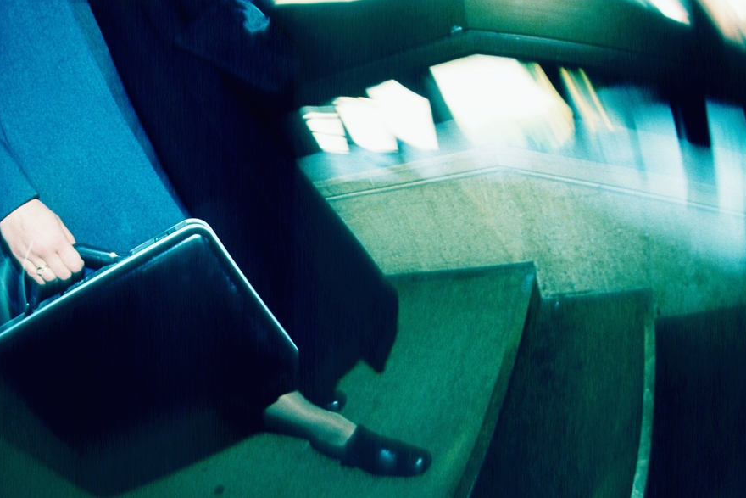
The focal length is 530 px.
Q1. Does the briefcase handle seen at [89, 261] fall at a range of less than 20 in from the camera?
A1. No

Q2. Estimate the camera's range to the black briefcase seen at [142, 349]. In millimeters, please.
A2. Roughly 855 mm.

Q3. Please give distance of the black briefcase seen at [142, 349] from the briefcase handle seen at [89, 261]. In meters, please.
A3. Just about 0.166 m.

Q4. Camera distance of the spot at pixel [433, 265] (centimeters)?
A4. 96.8 cm or so.

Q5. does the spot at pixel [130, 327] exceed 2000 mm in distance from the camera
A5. No

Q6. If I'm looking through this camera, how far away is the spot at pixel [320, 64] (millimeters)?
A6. 994 mm, roughly.

